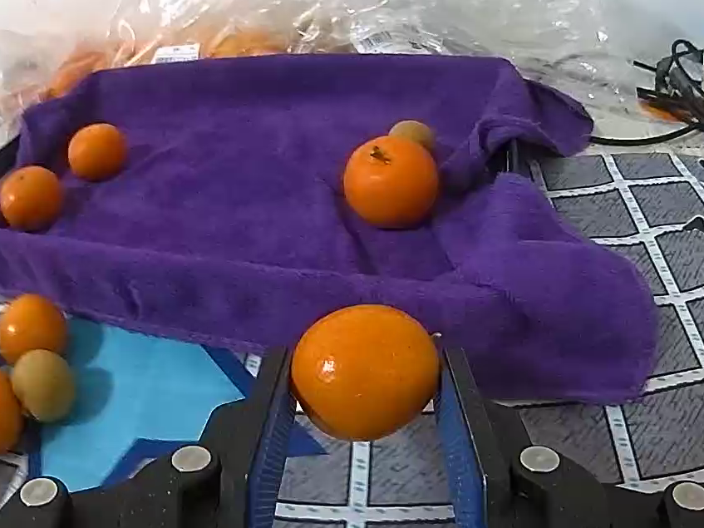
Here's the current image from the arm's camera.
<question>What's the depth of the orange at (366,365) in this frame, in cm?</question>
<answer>10.1</answer>
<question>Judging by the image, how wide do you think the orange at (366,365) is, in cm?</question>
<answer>3.1</answer>
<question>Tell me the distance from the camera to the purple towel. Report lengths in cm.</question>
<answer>23.5</answer>
